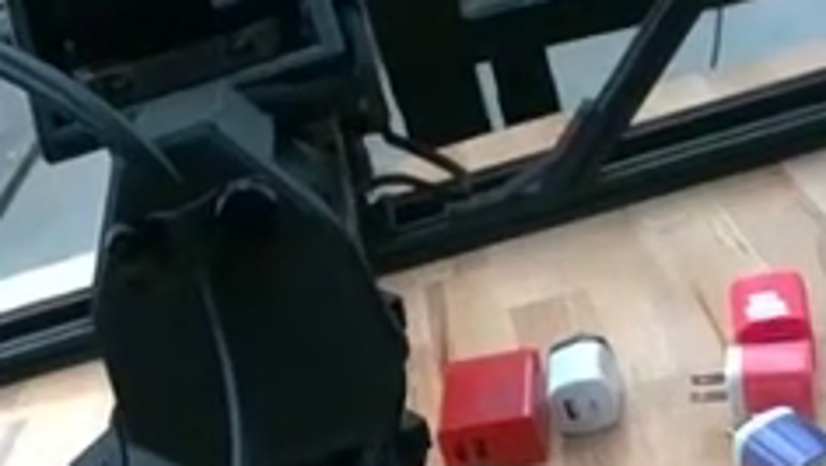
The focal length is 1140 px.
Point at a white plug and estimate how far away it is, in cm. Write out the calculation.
Pixel: (582, 362)
Opposite edges: (586, 334), (586, 432)
Size in the image = 432 - 334 = 98 px
Real size: about 4.5 cm
Depth = focal length * real size / size in the image = 1140 * 4.5 / 98 = 52.3 cm
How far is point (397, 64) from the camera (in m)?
0.944
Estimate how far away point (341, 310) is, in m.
0.234
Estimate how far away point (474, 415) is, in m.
0.503
